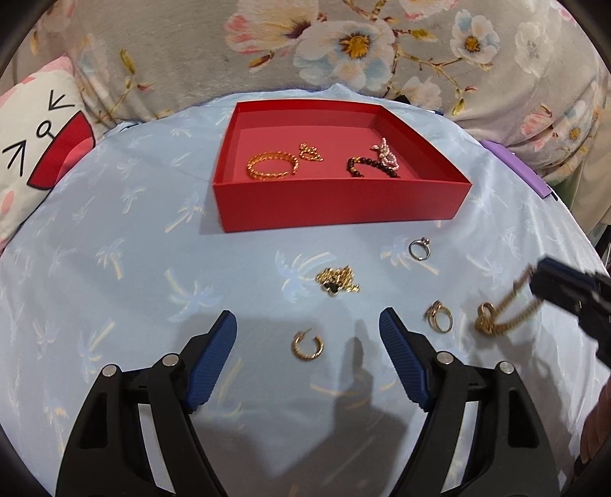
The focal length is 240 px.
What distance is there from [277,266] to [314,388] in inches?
3.52

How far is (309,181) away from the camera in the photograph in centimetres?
16.3

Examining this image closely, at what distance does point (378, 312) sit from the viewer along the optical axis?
149 mm

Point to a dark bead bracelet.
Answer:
(366, 168)

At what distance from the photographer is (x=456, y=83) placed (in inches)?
15.67

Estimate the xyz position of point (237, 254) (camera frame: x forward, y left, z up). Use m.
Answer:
(0.174, 0.052, -0.005)

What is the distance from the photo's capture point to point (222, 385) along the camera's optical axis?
0.359ft

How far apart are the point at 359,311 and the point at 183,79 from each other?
1.726ft

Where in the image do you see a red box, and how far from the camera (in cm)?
(336, 206), 18.5 cm

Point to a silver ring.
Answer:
[419, 249]

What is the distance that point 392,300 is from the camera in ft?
0.511

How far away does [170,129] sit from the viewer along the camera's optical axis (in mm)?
316

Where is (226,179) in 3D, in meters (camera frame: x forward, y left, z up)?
(0.198, 0.072, 0.063)

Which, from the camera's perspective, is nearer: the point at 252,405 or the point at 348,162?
the point at 252,405

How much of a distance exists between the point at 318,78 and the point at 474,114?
428 millimetres

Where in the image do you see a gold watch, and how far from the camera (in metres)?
[492,321], 0.140 metres

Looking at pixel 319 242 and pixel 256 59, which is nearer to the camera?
pixel 319 242

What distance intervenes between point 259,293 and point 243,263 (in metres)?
0.029

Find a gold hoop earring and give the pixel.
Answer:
(307, 346)

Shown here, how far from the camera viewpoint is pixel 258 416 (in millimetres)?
100

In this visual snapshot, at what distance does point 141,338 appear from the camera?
0.119m

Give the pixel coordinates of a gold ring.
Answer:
[438,315]

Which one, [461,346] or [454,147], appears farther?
[454,147]
